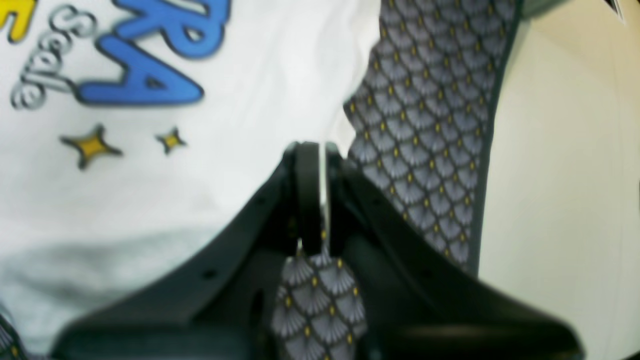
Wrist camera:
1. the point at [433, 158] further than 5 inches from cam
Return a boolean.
True
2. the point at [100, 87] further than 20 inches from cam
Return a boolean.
False
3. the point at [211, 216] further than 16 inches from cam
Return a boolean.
False
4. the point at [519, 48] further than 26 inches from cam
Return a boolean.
False
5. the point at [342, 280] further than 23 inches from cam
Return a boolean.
False
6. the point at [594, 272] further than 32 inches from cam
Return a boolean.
False
